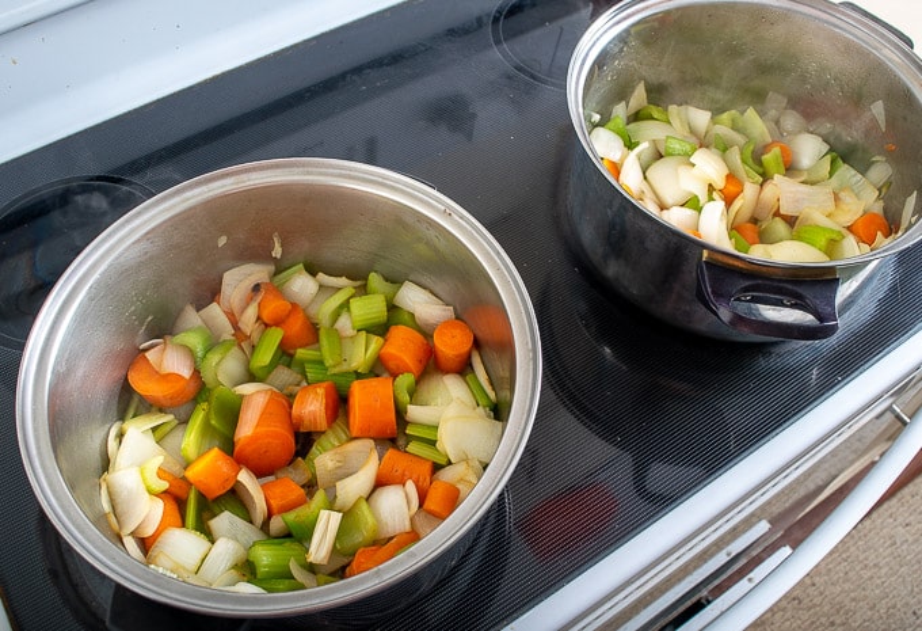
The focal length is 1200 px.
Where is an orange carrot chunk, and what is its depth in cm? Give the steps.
Position in the image: (265, 432)
Endpoints: (259, 476), (267, 390)
Span in the image = √((267 − 259)² + (476 − 390)²) = 86 px
Actual span ≈ 4.6 cm
Distance from the camera = focal length × actual span / span in the image = 1200 × 4.6 / 86 = 64.2 cm
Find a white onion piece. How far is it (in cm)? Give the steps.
Position in the image: (128, 498)
Endpoints: (124, 467), (130, 533)
Span in the image = √((130 − 124)² + (533 − 467)²) = 66 px
Actual span ≈ 3.4 cm
Distance from the camera = focal length × actual span / span in the image = 1200 × 3.4 / 66 = 61.8 cm
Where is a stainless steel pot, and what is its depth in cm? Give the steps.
Position in the image: (191, 269)
Endpoints: (16, 419), (513, 269)
Span in the image = √((513 − 16)² + (419 − 269)²) = 519 px
Actual span ≈ 27.6 cm
Distance from the camera = focal length × actual span / span in the image = 1200 × 27.6 / 519 = 63.8 cm
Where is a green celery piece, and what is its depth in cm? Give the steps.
Position in the image: (275, 557)
Endpoints: (250, 562), (307, 550)
Span in the image = √((307 − 250)² + (562 − 550)²) = 58 px
Actual span ≈ 2.9 cm
Distance from the camera = focal length × actual span / span in the image = 1200 × 2.9 / 58 = 60.0 cm
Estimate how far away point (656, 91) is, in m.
0.775
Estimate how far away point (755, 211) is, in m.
0.734
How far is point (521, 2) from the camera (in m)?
0.838
